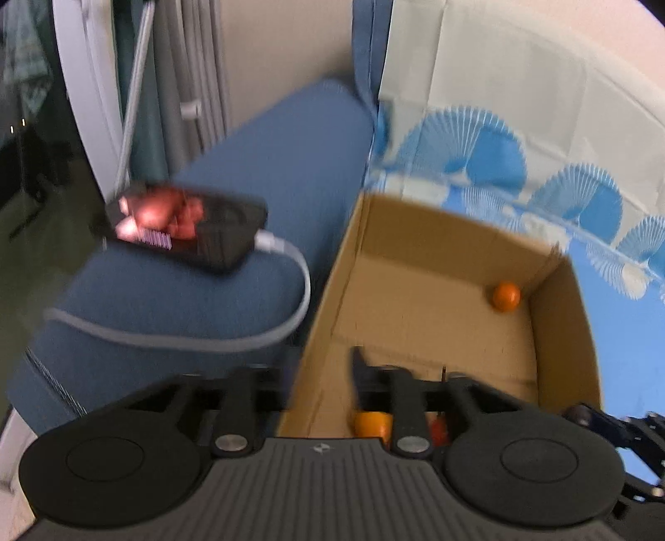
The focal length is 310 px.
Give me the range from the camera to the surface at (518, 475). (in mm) 43 mm
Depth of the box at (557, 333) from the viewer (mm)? 292 mm
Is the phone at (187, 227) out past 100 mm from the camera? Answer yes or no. yes
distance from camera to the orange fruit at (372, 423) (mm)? 249 mm
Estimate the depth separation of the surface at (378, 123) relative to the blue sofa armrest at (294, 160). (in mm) 194 mm
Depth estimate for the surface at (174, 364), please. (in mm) 179 mm
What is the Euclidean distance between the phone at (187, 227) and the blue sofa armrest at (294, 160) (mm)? 167 mm
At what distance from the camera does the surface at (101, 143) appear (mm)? 675 mm
